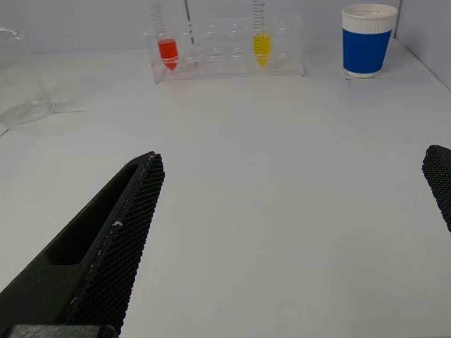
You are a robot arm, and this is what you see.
If the robot exchanged the positions of the cup and the test tube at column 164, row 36, would the test tube appear on the left or right of the cup?
right
From which side should air be blown at the cup to move it away from the photo's middle, right or left?
left
